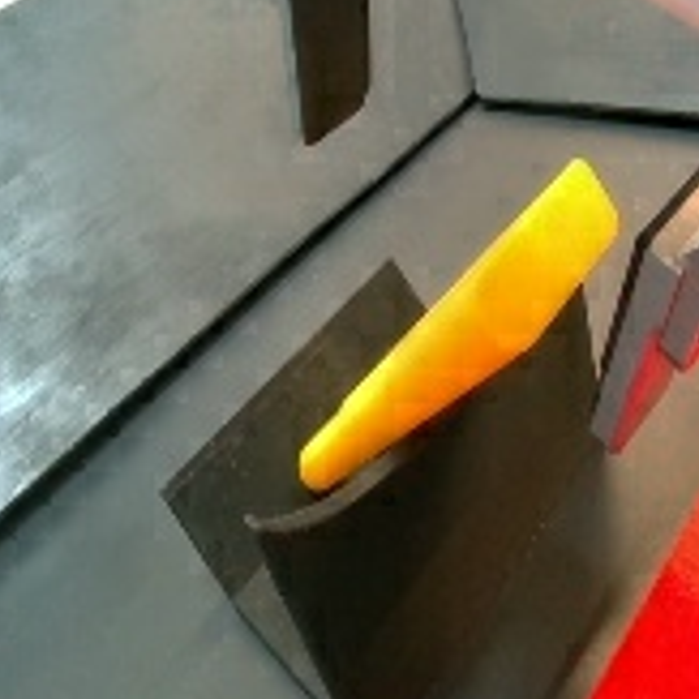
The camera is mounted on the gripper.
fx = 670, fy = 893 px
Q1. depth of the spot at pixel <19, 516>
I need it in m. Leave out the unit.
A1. 0.349

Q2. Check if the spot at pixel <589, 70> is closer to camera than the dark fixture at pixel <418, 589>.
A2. no

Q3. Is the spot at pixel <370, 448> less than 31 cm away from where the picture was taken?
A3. yes

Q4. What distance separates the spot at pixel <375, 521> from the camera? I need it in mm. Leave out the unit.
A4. 172

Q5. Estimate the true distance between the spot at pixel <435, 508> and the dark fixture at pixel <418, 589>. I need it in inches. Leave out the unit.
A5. 0.7

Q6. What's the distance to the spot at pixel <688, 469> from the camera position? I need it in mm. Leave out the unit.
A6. 209

